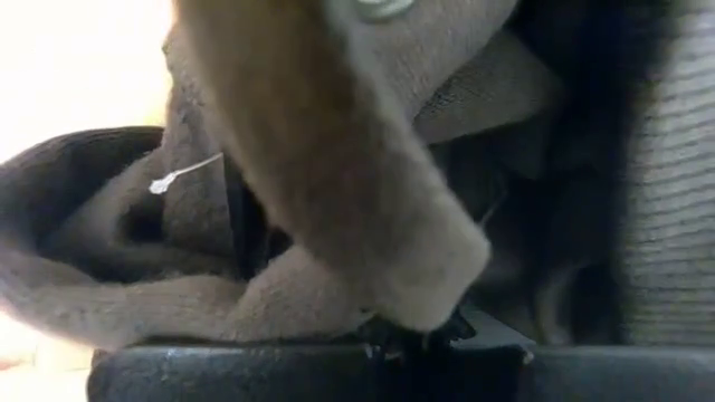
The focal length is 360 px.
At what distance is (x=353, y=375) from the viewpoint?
0.04 metres

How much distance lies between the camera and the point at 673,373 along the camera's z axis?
3.5 centimetres

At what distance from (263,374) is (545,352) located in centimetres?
2.7

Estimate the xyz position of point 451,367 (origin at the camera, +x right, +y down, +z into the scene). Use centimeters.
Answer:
(1.4, 2.6, 5.7)

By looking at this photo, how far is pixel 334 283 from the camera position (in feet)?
0.21

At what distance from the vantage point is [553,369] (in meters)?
0.04

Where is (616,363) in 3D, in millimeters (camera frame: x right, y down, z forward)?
(25, 15, 35)

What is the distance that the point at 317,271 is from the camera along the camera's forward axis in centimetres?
6.4

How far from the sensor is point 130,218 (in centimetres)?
7.5

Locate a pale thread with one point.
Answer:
[160, 184]

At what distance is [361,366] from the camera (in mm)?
35

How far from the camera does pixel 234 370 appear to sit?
0.03 meters

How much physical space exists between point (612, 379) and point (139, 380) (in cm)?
4.6
